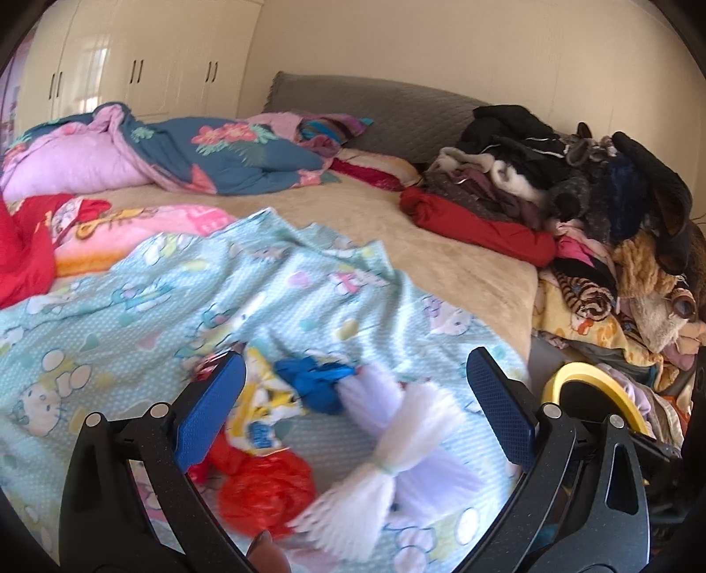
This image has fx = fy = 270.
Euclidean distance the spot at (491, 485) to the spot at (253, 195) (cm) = 83.0
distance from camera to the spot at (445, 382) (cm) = 27.5
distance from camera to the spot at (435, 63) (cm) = 127.1
